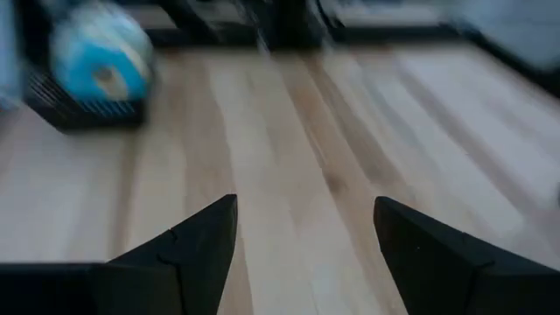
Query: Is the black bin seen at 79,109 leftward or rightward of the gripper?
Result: left
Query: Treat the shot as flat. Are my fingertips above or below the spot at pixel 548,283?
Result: above
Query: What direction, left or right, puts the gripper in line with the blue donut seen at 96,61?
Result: left
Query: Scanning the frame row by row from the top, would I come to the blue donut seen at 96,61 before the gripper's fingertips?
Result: yes
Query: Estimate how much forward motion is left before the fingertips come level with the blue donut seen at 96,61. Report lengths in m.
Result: 0.196 m
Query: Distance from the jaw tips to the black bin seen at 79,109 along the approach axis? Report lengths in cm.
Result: 16.4 cm
